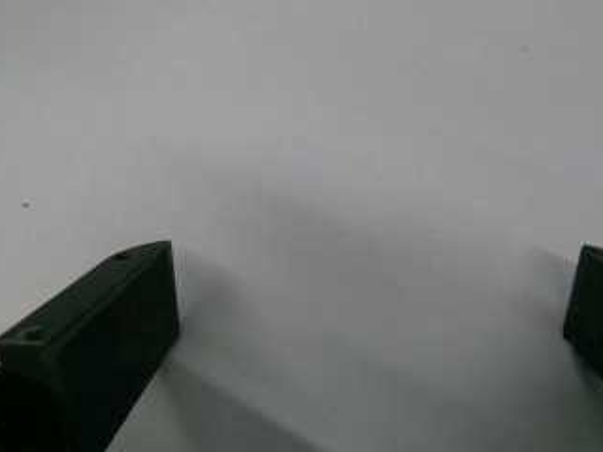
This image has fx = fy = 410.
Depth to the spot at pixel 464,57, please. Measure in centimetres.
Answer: I'd say 13.5 cm.
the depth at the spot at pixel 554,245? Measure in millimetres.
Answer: 103 mm or so.
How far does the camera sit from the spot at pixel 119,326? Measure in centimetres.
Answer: 6.5 cm, roughly.
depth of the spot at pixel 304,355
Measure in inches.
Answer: It's roughly 3.7 in from the lens.
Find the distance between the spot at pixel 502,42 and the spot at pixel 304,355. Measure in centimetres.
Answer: I get 12.5 cm.
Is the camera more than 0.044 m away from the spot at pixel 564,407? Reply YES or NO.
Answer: YES
